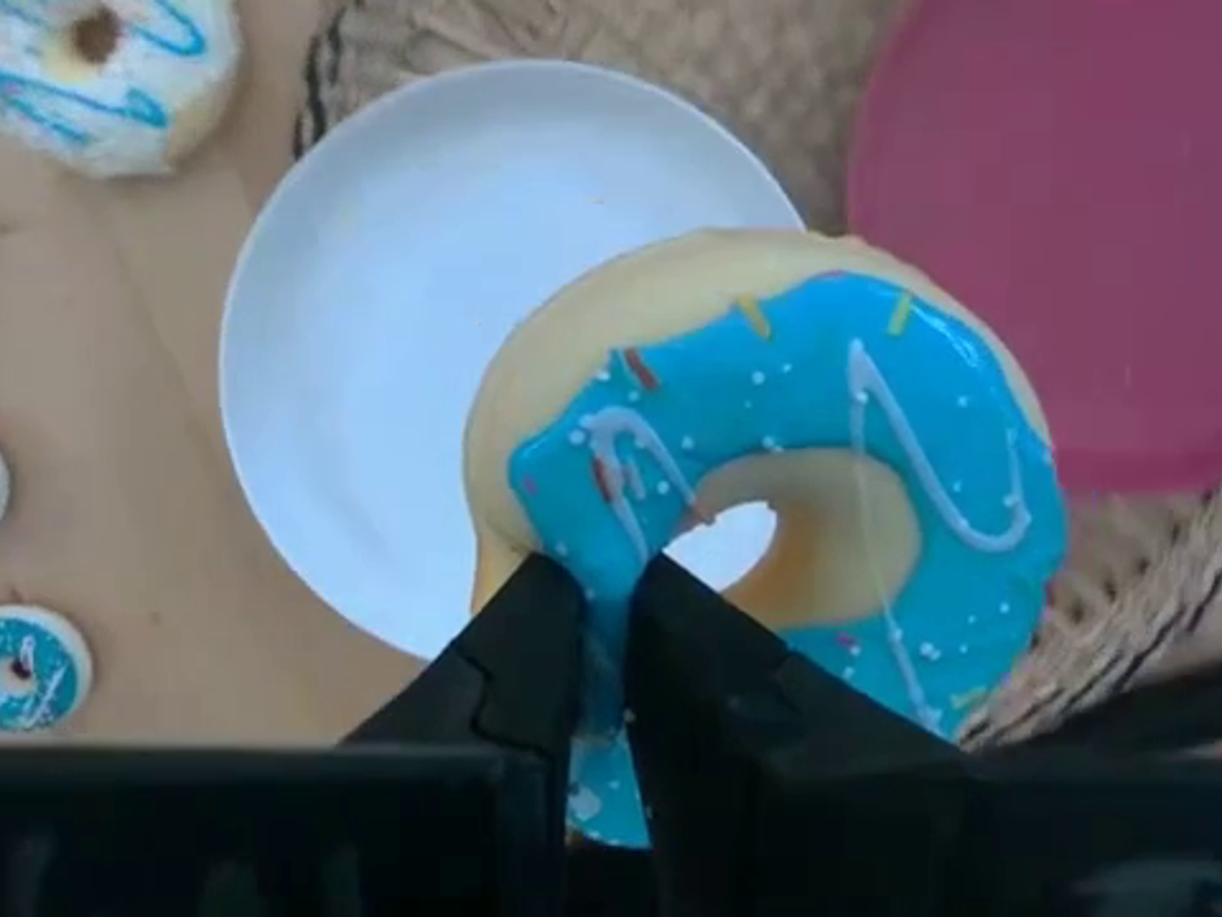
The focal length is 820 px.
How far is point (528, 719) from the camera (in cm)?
6.2
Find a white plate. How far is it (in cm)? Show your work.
Pixel: (525, 166)
Edge pixels: (267, 528), (642, 81)
Size in the image = sqrt((642 - 267)^2 + (528 - 81)^2) = 583 px
True size ≈ 17.8 cm
Distance = focal length * true size / size in the image = 820 * 17.8 / 583 = 25.0 cm
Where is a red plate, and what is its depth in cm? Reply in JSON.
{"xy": [1095, 156], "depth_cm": 26.3}
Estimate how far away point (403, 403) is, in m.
0.277
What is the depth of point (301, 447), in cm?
26.5
